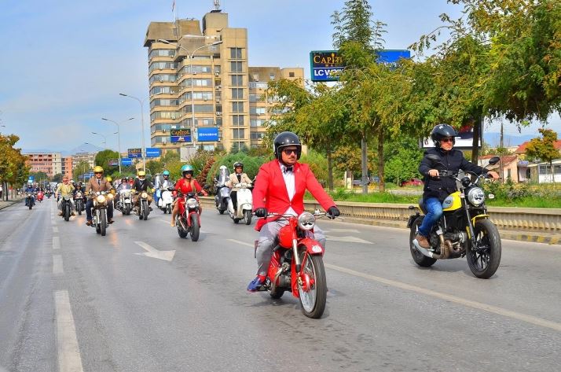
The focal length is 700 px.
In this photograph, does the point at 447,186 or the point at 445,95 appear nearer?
the point at 447,186

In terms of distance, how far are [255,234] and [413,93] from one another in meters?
7.98

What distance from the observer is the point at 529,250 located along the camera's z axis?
12164 millimetres

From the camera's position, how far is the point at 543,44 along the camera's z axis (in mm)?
15922

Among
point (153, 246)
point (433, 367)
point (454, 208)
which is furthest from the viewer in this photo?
point (153, 246)

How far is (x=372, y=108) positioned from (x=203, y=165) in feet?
115

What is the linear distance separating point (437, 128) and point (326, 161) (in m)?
67.6

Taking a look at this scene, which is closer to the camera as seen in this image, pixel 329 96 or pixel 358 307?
pixel 358 307

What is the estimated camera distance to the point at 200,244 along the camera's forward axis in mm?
14883

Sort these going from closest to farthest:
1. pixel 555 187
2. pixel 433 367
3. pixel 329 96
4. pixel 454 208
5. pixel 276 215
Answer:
pixel 433 367 → pixel 276 215 → pixel 454 208 → pixel 555 187 → pixel 329 96

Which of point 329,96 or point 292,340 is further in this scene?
point 329,96

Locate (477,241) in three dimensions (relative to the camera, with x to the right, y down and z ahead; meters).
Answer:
(2.46, 0.69, 8.73)

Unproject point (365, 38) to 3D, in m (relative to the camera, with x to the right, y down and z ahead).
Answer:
(3.66, -6.31, 30.05)

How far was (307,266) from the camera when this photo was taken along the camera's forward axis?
256 inches

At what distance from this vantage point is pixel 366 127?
26266mm

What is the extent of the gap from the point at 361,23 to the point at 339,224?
11.9 meters

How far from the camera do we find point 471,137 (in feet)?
97.5

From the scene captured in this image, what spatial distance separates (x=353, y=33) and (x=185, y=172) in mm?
15837

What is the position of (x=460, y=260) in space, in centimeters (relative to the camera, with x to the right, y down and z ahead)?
(277, 115, 1075)

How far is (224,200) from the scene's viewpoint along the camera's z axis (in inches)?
1051

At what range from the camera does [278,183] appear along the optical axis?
23.1 feet

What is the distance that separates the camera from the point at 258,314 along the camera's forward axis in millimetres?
6863

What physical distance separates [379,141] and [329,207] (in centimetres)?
2074
